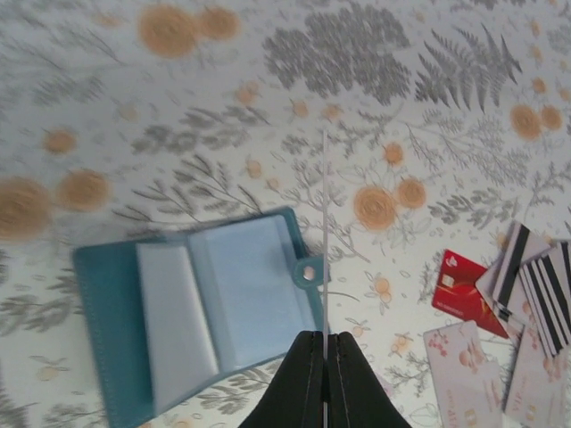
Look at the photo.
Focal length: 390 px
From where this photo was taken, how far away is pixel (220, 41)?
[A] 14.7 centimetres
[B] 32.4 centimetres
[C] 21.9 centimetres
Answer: B
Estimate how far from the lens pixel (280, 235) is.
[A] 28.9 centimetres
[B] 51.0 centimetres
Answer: A
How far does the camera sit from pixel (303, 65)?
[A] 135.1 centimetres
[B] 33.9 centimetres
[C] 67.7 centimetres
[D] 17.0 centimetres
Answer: B
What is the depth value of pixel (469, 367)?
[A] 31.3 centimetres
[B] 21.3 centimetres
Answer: A
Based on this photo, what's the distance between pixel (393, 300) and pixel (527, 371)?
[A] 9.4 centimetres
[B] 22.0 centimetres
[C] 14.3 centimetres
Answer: C
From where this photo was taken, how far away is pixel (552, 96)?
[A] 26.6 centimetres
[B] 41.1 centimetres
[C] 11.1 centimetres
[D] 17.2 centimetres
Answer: B
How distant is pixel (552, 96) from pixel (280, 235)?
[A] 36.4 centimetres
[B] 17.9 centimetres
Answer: A
